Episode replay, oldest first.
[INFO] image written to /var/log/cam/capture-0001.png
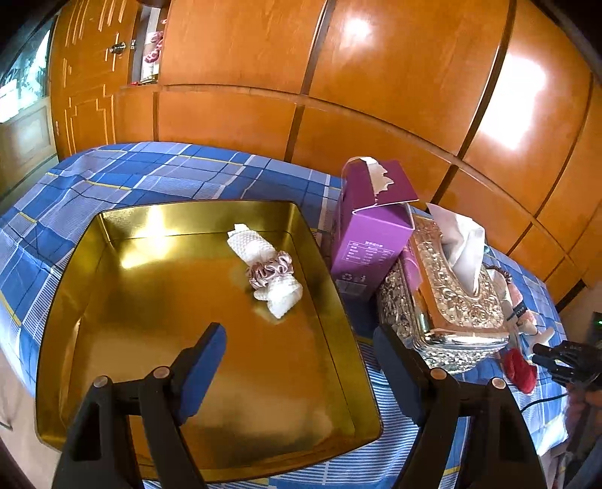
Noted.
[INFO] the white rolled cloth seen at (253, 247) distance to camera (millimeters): 251
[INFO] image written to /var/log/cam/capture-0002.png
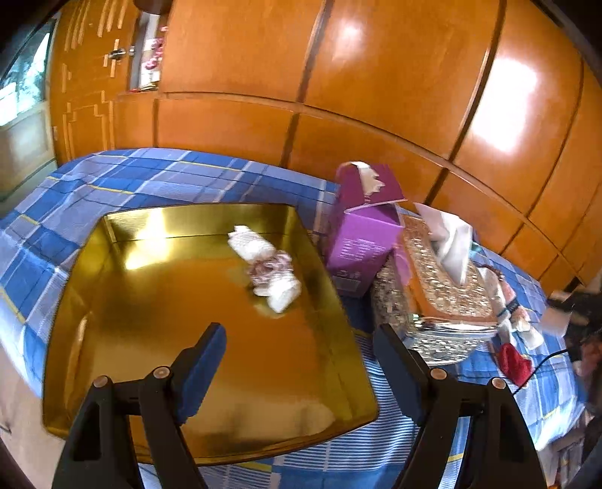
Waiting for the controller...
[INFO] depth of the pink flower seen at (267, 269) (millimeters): 242
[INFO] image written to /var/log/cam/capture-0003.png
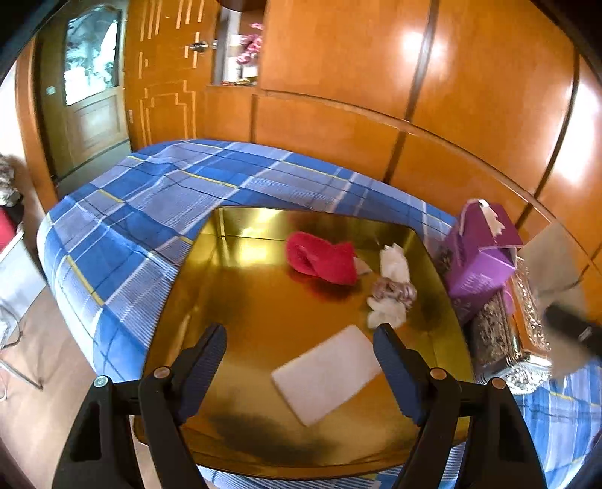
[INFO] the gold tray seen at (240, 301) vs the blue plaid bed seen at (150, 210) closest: gold tray
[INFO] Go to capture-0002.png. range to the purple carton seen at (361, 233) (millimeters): 213
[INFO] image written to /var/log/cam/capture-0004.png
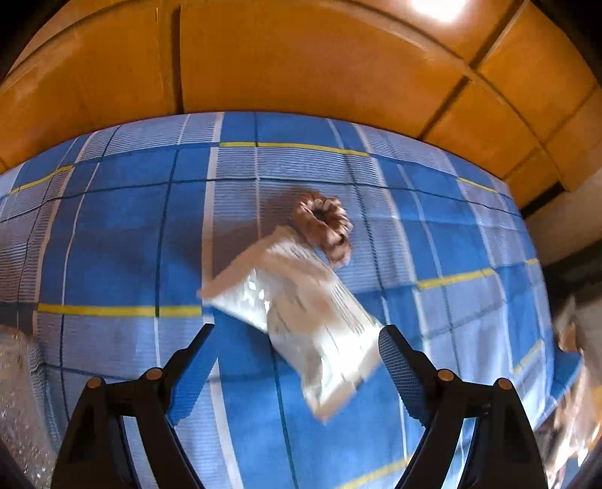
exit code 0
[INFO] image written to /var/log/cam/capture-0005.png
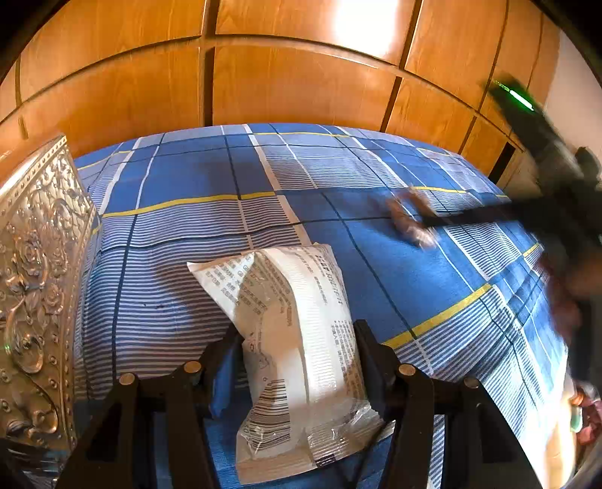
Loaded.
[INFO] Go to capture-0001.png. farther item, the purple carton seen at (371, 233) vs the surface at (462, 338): purple carton seen at (371, 233)
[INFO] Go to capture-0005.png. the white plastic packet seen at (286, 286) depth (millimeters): 93
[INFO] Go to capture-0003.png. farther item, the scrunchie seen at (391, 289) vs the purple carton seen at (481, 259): scrunchie
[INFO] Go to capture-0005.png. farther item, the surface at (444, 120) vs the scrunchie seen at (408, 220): surface at (444, 120)
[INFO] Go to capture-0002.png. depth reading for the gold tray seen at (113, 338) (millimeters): 174
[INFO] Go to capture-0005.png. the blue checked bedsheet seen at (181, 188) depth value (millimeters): 190
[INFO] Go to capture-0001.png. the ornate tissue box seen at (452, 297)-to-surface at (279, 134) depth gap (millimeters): 307
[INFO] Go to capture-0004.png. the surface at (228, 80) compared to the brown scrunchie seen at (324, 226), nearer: brown scrunchie seen at (324, 226)
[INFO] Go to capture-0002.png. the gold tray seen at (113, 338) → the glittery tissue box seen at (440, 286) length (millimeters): 329
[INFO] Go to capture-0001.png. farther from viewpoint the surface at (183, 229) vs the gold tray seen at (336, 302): surface at (183, 229)
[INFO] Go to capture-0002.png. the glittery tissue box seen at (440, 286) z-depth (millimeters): 182
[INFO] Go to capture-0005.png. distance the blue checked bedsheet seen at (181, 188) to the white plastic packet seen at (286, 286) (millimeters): 164
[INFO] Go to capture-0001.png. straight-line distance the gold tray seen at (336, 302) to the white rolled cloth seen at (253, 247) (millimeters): 110
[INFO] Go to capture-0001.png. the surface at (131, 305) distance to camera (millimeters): 199
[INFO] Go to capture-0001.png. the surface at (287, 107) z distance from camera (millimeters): 418
